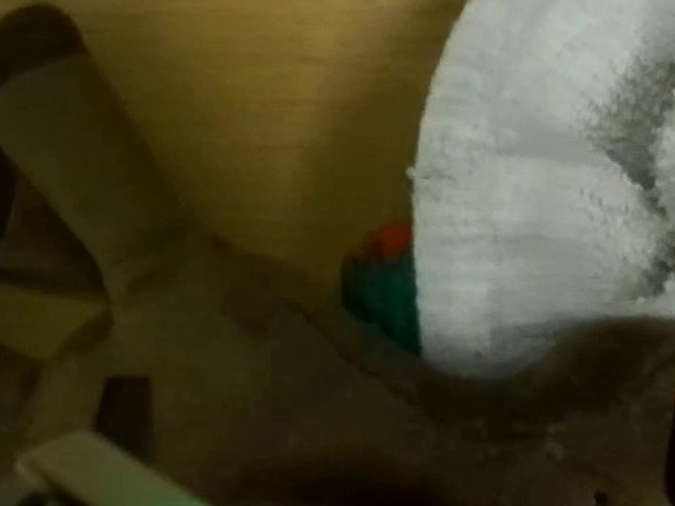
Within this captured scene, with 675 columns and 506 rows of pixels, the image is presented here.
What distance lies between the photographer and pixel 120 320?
20.1 centimetres

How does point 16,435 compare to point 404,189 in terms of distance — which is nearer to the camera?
point 16,435

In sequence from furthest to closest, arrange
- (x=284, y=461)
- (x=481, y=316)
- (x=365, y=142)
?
(x=365, y=142)
(x=481, y=316)
(x=284, y=461)

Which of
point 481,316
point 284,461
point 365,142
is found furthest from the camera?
point 365,142

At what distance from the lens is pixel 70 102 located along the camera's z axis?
0.211 meters

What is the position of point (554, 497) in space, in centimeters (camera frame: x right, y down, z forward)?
(4.4, 5.0, 20.5)

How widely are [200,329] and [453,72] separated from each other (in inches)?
3.22

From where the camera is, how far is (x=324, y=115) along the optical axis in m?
0.256

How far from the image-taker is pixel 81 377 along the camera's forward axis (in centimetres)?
19.9

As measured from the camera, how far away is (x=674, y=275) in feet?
0.806

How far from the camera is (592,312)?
0.760 feet

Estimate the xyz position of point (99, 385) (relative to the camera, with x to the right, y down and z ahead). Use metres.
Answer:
(-0.050, 0.028, 0.197)

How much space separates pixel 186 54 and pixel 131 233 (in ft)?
0.204

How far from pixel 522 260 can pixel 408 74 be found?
0.206 feet

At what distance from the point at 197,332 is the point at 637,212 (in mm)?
111

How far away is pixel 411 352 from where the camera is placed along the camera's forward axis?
0.224 metres

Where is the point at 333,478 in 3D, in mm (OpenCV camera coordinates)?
(-1, 47, 200)

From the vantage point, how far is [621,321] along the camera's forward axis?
22.2cm

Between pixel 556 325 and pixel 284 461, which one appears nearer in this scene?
pixel 284 461

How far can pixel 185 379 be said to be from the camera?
196 millimetres

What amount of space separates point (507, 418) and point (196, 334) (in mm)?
68

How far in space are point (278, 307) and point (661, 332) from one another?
82 mm

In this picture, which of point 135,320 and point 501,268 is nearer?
point 135,320
